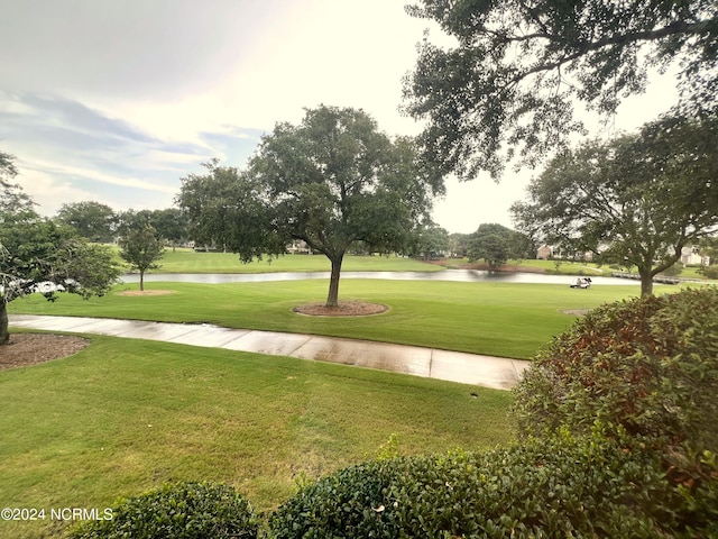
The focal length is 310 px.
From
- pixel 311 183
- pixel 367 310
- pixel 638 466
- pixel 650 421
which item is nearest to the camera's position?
pixel 638 466

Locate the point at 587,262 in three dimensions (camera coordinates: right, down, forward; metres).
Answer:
(13.34, -0.43, 17.86)

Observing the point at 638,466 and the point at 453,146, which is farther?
the point at 453,146

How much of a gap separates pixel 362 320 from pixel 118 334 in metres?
7.53

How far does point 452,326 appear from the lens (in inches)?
417

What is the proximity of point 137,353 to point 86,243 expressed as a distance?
3477 millimetres

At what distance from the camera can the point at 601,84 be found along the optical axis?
5875mm

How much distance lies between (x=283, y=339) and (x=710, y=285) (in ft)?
26.5

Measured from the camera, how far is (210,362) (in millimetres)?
6629

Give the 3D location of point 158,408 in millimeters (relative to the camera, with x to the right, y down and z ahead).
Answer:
(-3072, 2125, 4688)

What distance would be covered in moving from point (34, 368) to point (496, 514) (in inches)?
337

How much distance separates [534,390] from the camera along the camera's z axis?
289 centimetres

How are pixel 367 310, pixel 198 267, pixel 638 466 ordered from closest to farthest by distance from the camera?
1. pixel 638 466
2. pixel 367 310
3. pixel 198 267

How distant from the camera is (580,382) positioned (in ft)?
7.91

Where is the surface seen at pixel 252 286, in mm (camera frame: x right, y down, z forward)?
(-8061, 1322, 23234)

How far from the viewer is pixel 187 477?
321 centimetres

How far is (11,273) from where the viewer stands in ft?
22.0

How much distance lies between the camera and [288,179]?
1130 cm

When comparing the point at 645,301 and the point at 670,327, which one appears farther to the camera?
the point at 645,301

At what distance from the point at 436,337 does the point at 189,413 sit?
668 cm

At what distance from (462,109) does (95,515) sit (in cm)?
743

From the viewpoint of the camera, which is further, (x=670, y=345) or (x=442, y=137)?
(x=442, y=137)

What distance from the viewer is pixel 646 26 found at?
477 centimetres
